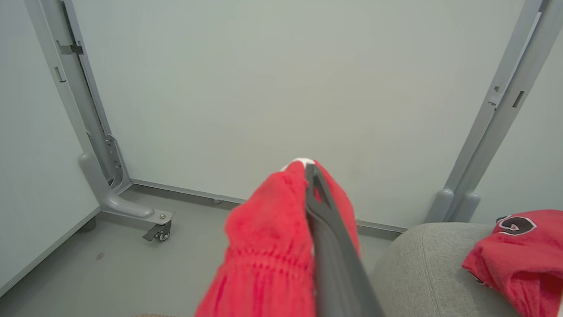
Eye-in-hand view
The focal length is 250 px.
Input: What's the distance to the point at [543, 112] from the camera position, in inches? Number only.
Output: 17.7
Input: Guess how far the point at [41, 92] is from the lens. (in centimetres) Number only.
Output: 51.6
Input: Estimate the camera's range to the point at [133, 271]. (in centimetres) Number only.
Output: 64.1
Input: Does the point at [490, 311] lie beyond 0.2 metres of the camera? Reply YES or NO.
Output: YES
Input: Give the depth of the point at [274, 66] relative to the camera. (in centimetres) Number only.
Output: 53.5
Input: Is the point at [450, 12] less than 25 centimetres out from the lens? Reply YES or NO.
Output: NO
